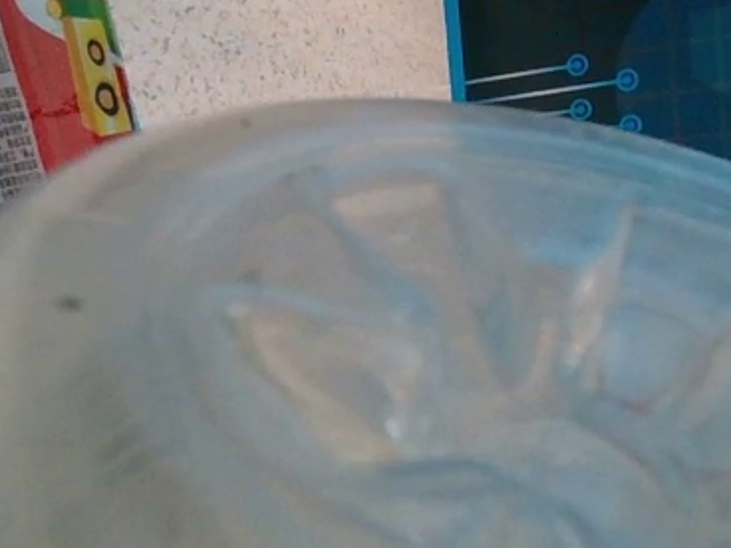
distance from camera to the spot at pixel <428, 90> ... 56.2 cm
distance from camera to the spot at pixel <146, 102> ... 28.2 cm
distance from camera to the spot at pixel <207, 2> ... 32.0 cm
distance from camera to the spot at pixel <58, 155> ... 16.6 cm
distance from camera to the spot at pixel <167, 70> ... 29.4 cm
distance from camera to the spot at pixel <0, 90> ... 15.9 cm
